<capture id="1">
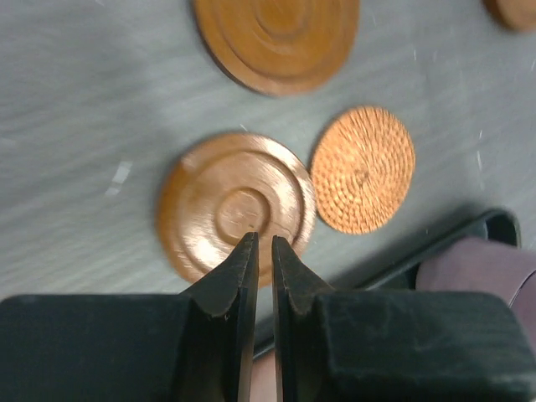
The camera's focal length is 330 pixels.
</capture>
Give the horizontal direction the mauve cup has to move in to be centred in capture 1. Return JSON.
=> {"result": "left"}
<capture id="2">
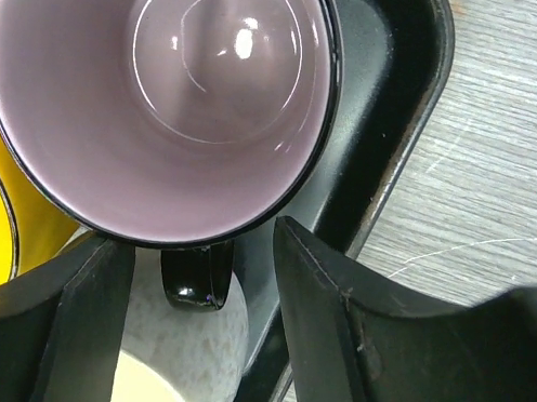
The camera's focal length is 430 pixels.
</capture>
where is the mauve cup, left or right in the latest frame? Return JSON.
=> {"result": "left"}
